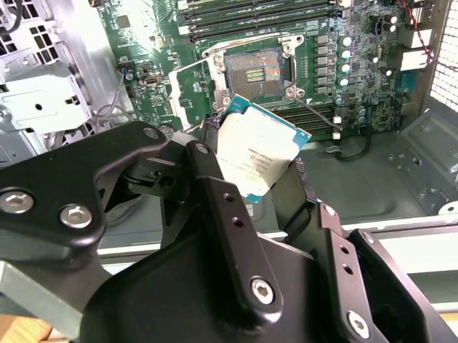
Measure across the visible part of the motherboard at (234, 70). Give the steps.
Physical size ≈ 30.0 cm
Edges: (127, 70), (416, 70)
Size in pixels = 416 − 127 = 289 px
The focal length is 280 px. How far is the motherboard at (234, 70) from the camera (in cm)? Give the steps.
Distance from the camera = focal length × physical size ÷ size in pixels = 280 × 30.0 ÷ 289 = 29.1 cm
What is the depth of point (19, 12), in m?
0.233
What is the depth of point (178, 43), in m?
0.286
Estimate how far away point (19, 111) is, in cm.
24.3
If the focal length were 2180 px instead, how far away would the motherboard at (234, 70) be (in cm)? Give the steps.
Distance from the camera = focal length × physical size ÷ size in pixels = 2180 × 30.0 ÷ 289 = 226.3 cm
